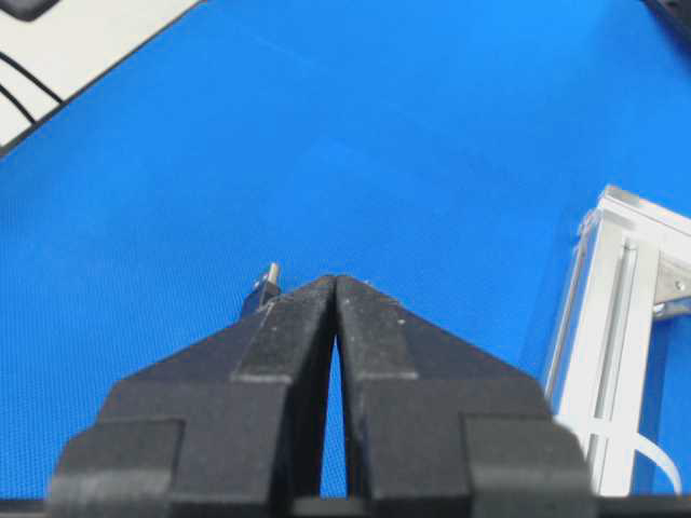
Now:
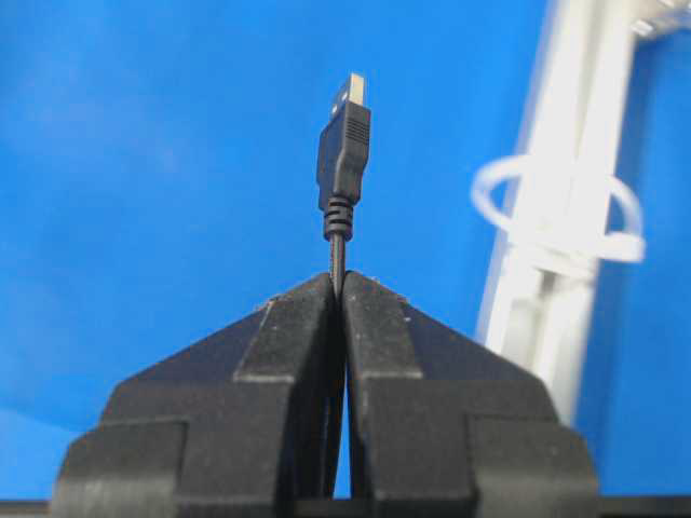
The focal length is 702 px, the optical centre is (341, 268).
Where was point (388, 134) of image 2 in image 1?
hidden
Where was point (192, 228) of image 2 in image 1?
hidden
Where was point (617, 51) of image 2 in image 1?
[647, 326]
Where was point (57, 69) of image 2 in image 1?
[89, 218]
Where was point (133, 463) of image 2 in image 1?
on the gripper
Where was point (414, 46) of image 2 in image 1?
[444, 278]
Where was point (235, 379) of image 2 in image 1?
on the gripper
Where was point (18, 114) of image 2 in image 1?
[36, 252]
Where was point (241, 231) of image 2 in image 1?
hidden
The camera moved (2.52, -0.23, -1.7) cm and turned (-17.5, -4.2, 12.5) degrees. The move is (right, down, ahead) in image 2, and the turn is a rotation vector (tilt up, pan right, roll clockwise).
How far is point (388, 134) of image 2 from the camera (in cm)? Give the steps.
In image 1: hidden, so can't triangulate
Depth by eye ≈ 28.9 cm
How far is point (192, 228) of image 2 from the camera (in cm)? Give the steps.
In image 1: hidden, so can't triangulate
Depth by eye ≈ 26.7 cm
